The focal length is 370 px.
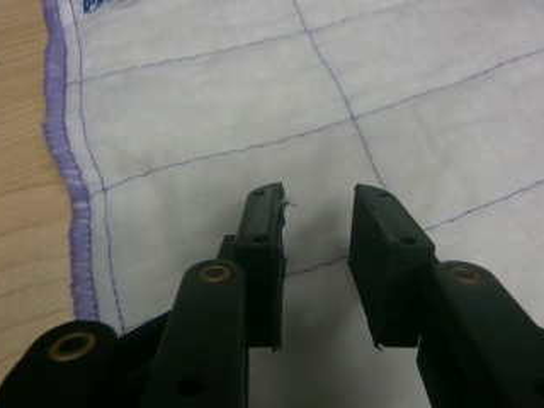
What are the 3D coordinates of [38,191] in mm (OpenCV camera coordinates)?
(-77, -4, 124)

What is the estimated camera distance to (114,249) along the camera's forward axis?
11.6 cm

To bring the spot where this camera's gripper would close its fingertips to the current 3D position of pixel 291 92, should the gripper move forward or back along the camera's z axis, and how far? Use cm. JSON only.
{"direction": "forward", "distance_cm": 2.5}

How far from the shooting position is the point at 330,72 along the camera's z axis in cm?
14.2

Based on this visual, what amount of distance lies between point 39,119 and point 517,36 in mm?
190

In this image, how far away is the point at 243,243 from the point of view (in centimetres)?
7.5

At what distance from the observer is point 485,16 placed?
153 millimetres

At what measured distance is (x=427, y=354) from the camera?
0.068 metres

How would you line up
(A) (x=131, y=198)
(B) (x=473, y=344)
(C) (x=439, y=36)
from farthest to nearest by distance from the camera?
(C) (x=439, y=36) → (A) (x=131, y=198) → (B) (x=473, y=344)

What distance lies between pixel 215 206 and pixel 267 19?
3.38 inches

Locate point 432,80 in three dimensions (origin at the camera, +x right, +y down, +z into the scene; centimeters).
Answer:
(6.2, -4.8, 14.0)

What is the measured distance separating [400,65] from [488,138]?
4.3cm

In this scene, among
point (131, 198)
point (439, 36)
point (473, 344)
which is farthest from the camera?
point (439, 36)

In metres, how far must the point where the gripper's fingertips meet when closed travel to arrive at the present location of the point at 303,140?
0.035

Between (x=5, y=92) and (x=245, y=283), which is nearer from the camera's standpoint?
(x=245, y=283)

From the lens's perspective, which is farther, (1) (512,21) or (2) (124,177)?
(1) (512,21)

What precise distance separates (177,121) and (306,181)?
52 millimetres

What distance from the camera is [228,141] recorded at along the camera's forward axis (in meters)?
0.130

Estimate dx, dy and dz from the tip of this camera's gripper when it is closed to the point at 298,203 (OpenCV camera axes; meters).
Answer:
(-0.005, -0.008, 0.008)

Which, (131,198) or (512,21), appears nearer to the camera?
(131,198)

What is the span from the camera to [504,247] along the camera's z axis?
0.372 feet

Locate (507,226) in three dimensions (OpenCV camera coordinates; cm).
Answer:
(7.6, 0.7, 11.6)

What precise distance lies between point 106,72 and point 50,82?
0.021 metres

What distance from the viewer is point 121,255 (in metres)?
0.115

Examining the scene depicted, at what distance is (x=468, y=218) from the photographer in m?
0.118

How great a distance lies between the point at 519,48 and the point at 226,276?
0.153 m

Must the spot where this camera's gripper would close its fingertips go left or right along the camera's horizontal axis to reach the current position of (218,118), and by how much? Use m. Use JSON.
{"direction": "left", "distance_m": 0.033}
